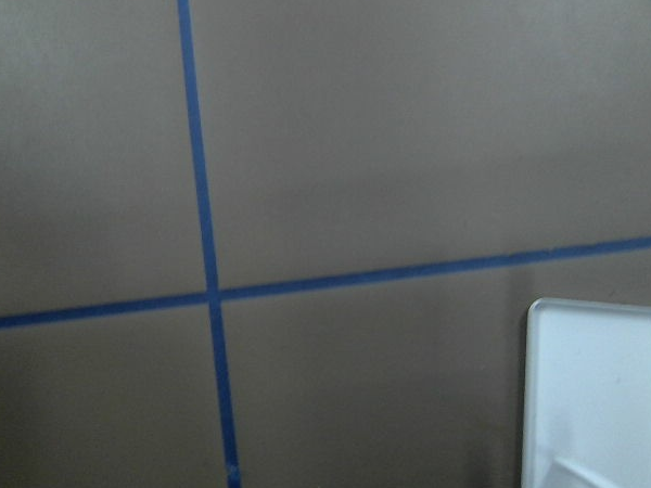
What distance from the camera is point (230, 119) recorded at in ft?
1.38

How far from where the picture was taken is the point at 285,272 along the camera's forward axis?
15.82 inches

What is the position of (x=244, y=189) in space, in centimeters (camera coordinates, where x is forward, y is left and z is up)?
(41.1, 6.6, 4.5)

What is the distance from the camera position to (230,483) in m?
0.38

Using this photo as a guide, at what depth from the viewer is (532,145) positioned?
0.42 meters

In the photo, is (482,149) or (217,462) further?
(482,149)

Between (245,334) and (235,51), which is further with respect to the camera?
(235,51)

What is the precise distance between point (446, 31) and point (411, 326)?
0.25 m

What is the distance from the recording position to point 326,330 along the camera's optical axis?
39.5 centimetres

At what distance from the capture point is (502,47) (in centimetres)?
42.8

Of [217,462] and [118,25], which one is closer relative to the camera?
[217,462]

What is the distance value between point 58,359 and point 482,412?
333 millimetres

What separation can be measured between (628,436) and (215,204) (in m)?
0.37

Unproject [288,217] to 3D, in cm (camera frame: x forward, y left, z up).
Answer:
(40.8, 3.0, 2.1)

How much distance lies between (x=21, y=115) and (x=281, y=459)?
13.94 inches

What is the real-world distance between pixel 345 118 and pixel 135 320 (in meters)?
0.24

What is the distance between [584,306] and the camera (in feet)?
1.30

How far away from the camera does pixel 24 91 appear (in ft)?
1.39

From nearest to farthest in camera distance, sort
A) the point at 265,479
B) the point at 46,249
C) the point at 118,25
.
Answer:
the point at 265,479, the point at 46,249, the point at 118,25

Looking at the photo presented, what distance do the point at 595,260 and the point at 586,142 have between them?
0.10 meters

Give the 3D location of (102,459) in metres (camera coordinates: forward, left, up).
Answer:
(0.382, 0.171, -0.166)

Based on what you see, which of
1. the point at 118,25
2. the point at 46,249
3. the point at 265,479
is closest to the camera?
the point at 265,479

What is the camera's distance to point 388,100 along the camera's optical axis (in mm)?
422
